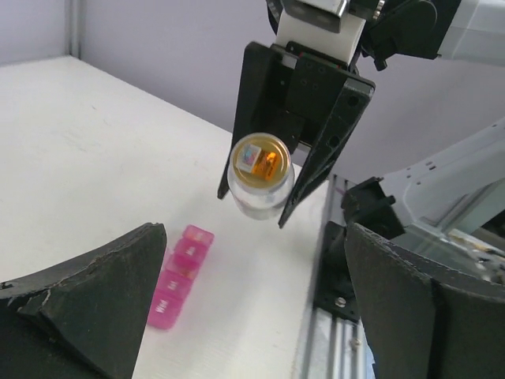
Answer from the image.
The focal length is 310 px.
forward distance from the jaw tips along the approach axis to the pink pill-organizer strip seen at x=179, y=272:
3.0 in
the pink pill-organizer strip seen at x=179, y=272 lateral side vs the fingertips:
Left
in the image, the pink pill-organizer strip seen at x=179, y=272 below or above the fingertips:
Below
